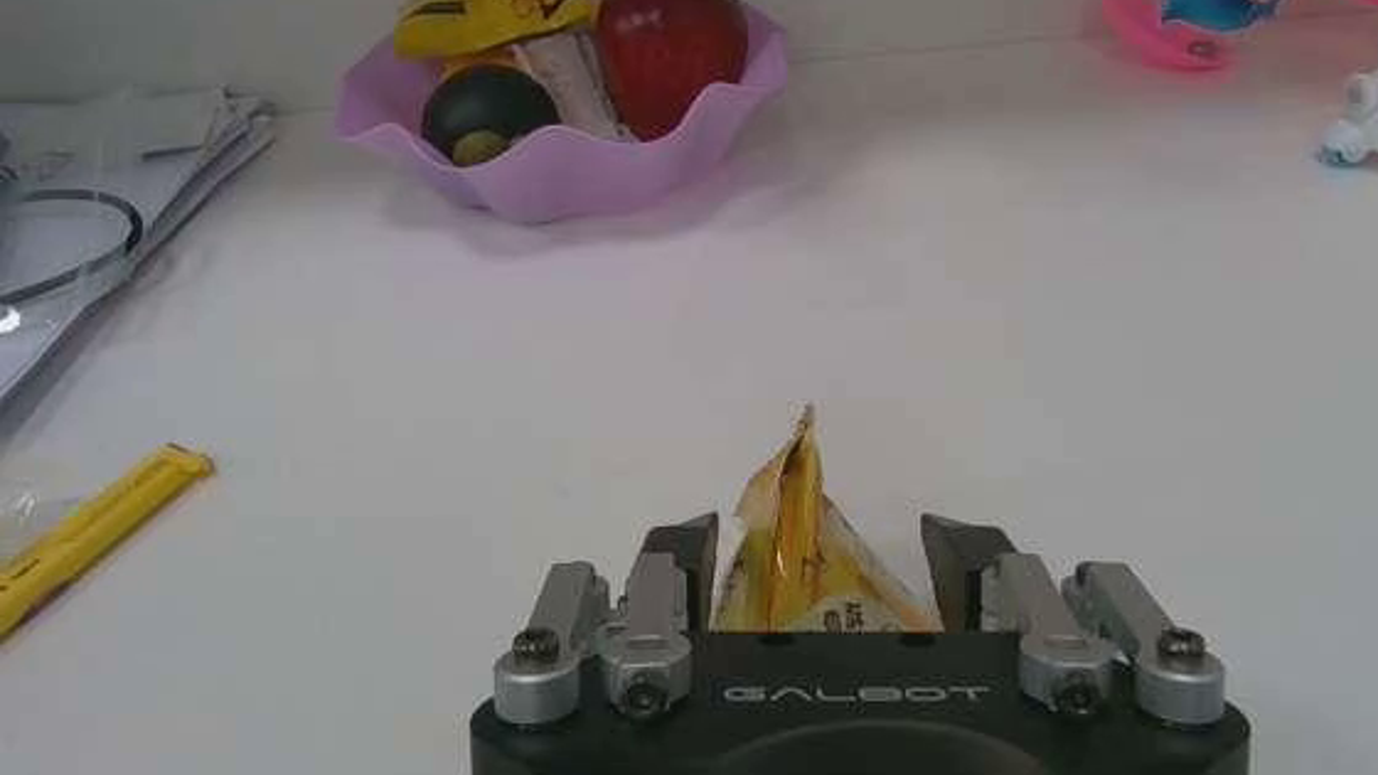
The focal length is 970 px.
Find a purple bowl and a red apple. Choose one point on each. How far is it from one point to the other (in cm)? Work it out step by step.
Purple bowl: pixel (572, 156), depth: about 39.5 cm
Red apple: pixel (670, 35), depth: about 45.6 cm
Offset in the image plane: about 7.6 cm
Depth offset = 45.6 - 39.5 = 6.1 cm
Straight-line distance = sqrt(offset in the image plane^2 + depth offset^2) = sqrt(7.6^2 + 6.1^2) = 9.7 cm
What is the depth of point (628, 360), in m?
0.355
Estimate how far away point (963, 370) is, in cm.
34.2
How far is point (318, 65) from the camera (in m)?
0.564
